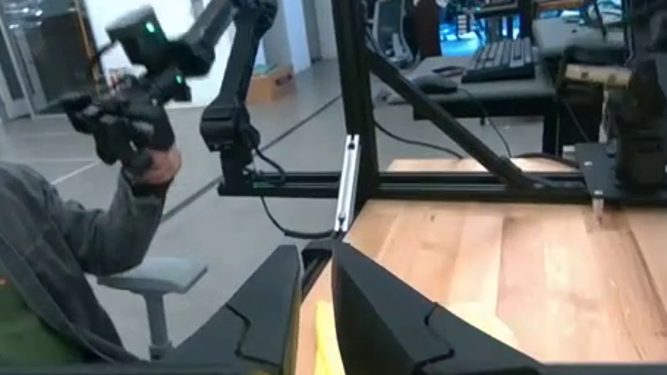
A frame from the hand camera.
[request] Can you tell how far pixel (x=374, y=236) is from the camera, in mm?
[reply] 645 mm
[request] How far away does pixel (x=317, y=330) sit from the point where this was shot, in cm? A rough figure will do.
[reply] 46 cm
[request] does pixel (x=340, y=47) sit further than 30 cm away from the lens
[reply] Yes
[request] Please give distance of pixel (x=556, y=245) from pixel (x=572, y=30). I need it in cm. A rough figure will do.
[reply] 75 cm
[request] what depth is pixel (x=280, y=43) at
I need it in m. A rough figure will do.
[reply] 5.47 m
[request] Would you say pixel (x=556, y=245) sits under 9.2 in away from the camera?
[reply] No
